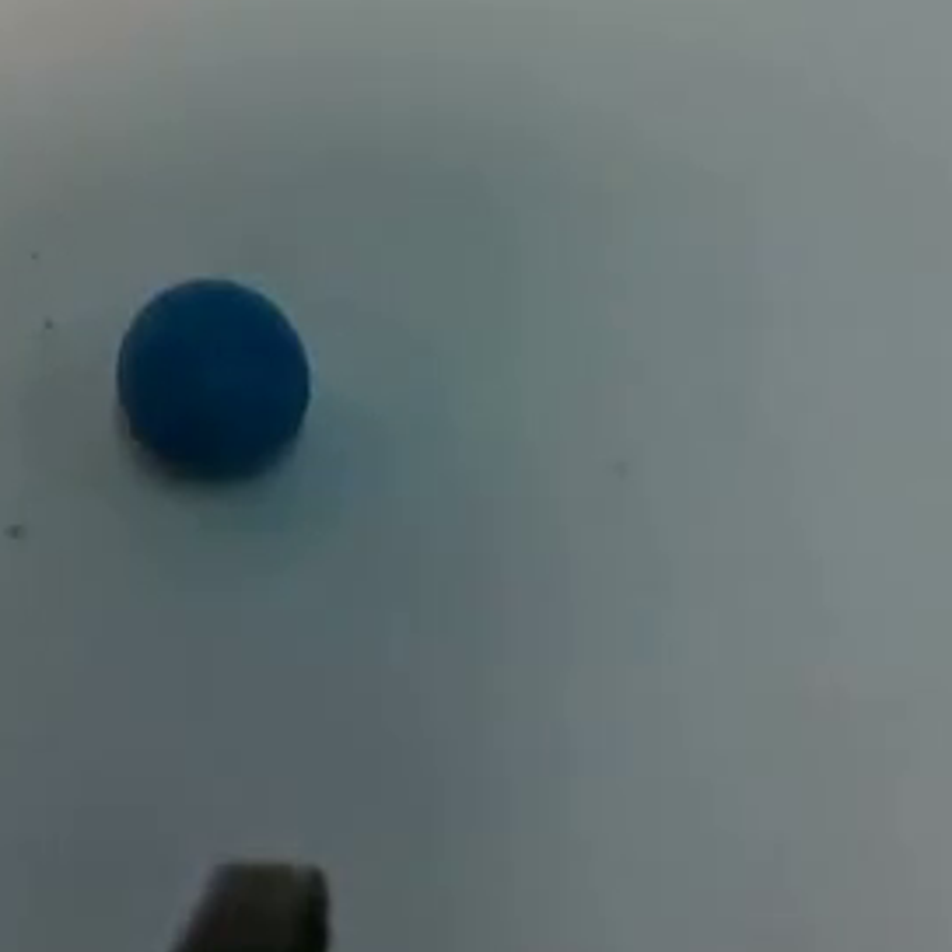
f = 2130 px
Tell me if the ball @ x=218, y=376 would slide into a 0.09 m opening without touching the sides. Answer yes or no.
yes

What is the distance between the camera and the ball @ x=218, y=376? Tell me briefly.
The range from the camera to the ball @ x=218, y=376 is 0.453 m.

